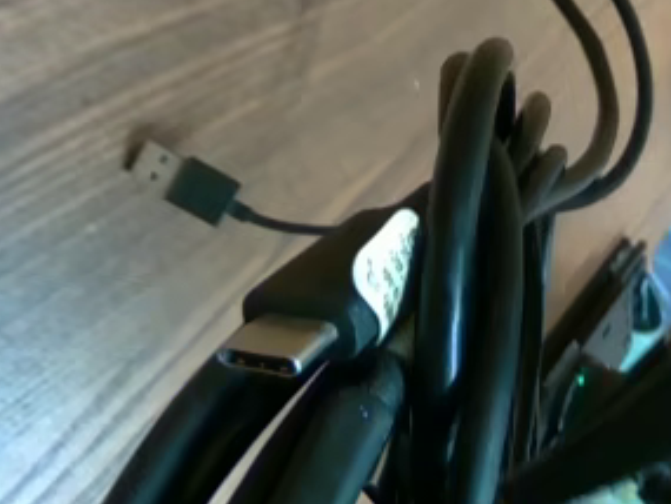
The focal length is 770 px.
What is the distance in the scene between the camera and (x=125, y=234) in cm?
24.4

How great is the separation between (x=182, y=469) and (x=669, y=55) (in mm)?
558

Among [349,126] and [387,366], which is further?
[349,126]

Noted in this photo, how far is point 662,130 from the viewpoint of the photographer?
22.56 inches

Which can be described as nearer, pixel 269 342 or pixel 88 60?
pixel 269 342

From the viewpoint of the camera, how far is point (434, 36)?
0.33 meters

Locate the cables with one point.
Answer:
(464, 293)

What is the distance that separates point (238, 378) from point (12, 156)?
15.5cm

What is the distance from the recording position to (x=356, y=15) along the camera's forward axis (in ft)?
0.96

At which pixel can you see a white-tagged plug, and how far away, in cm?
[316, 302], 8.7 cm

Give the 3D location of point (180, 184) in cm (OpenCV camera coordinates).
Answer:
(-4.8, -2.1, 25.3)

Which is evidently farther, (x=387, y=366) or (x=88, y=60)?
(x=88, y=60)

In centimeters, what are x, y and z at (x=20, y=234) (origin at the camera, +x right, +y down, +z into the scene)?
(-8.3, -0.5, 22.0)

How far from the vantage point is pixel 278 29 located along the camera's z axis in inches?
10.49

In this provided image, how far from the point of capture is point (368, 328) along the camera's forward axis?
0.09 m

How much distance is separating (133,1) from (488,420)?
0.18m

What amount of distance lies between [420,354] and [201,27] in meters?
0.18

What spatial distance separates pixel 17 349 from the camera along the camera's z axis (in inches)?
8.97

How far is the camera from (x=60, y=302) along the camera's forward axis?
234 mm
